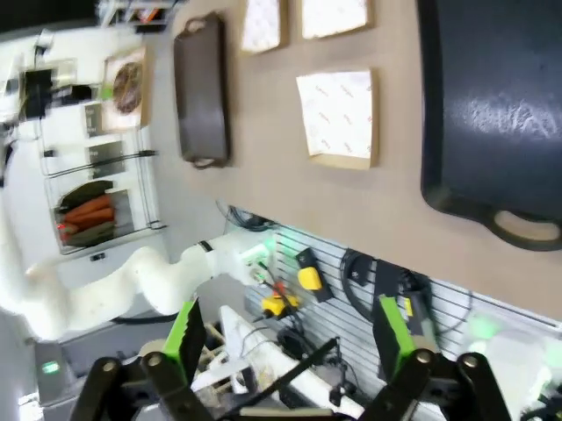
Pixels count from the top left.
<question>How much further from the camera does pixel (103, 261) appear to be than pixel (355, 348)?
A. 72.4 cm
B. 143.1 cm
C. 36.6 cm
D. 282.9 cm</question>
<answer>D</answer>
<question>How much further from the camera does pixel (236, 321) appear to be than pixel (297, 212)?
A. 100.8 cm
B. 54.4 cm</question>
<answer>B</answer>
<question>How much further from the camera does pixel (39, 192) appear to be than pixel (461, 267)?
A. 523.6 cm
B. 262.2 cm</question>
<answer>B</answer>
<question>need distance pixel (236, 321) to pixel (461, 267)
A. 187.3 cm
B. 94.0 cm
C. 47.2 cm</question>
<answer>B</answer>
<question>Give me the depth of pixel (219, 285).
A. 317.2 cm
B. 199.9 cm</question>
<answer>A</answer>
